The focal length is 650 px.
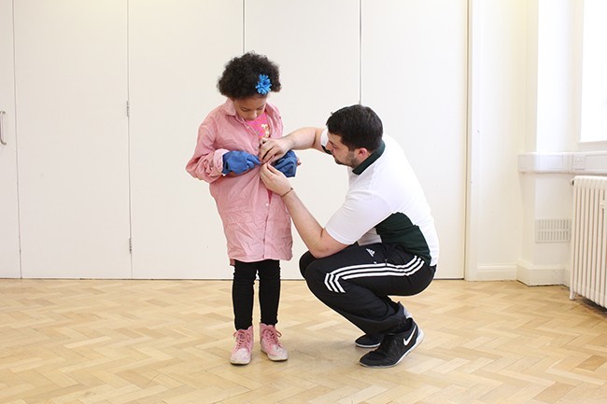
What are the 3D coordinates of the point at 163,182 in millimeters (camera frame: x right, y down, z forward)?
(-856, -120, 3969)

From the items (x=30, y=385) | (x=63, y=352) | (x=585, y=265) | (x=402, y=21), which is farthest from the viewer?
(x=402, y=21)

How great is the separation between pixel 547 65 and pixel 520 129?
0.41 m

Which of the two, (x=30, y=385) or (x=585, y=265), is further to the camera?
(x=585, y=265)

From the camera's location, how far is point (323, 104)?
3.92 meters

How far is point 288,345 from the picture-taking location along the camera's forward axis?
2533 millimetres

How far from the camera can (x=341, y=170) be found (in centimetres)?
397

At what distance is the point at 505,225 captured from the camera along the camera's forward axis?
392 cm

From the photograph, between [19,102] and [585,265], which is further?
[19,102]

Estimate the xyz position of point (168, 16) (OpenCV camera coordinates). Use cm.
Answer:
(-81, -112, 390)

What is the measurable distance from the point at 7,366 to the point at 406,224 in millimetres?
1484

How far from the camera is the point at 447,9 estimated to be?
3873mm

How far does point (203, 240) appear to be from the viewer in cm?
399

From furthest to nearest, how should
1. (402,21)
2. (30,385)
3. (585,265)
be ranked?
(402,21), (585,265), (30,385)

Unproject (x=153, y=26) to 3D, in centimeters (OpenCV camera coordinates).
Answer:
(-90, -106, 391)

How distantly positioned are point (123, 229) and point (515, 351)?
2.50m

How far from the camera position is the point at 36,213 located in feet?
13.2

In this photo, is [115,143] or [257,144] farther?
[115,143]

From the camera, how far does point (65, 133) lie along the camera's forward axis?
397cm

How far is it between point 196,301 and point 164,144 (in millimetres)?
1098

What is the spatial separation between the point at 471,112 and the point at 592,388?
2.17 metres

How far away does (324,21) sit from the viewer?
12.8ft

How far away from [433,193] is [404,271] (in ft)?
5.76
